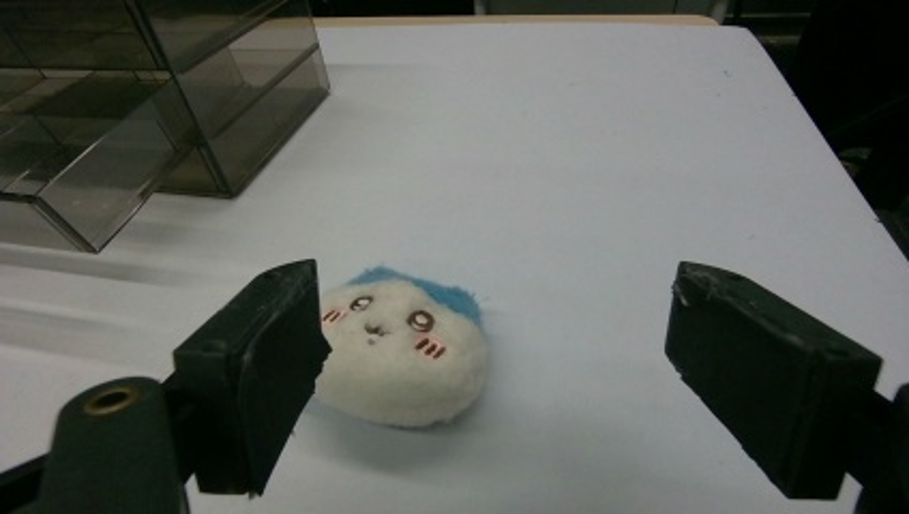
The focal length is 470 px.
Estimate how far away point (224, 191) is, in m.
0.25
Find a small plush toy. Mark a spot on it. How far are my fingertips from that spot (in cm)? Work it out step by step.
Where the fingertips would meet: at (490, 283), depth ≈ 11.2 cm
Small plush toy: at (401, 378), depth ≈ 13.1 cm
Forward = object depth - fingertip depth = 13.1 - 11.2 = 1.9 cm
Right of the fingertips ≈ -2.3 cm
Down from the fingertips ≈ 2.8 cm
Distance = √(forward² + right² + down²) = √(1.9² + (-2.3)² + 2.8²) = 4.1 cm
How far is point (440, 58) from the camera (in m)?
0.37
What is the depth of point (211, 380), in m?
0.06
